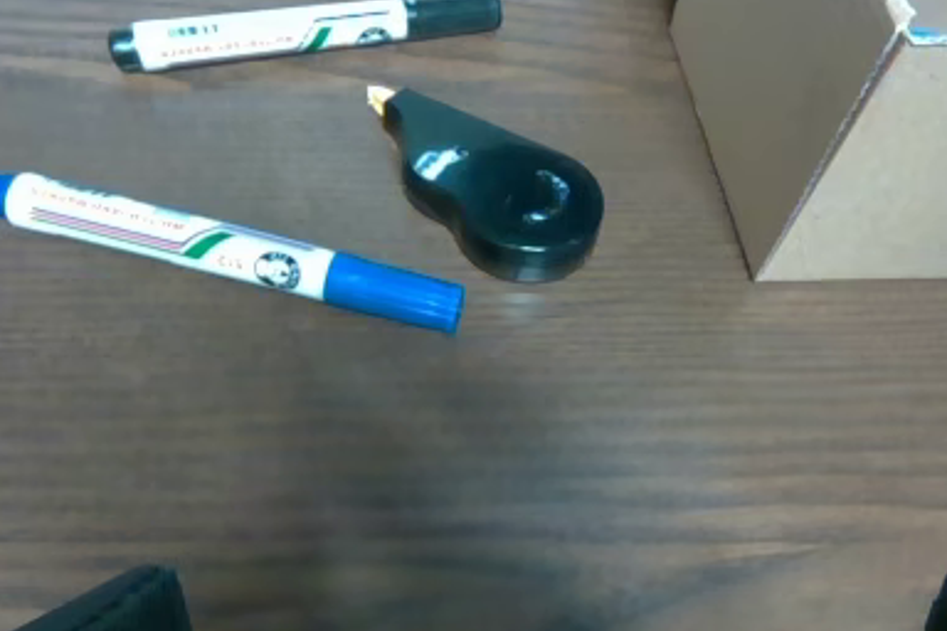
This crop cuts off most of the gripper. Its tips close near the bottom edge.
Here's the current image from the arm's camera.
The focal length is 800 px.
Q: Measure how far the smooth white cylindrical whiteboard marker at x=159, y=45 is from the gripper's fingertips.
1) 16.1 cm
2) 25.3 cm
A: 2
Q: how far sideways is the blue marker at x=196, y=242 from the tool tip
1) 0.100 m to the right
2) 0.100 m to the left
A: 2
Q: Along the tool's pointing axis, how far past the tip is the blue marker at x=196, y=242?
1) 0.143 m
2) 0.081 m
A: 1
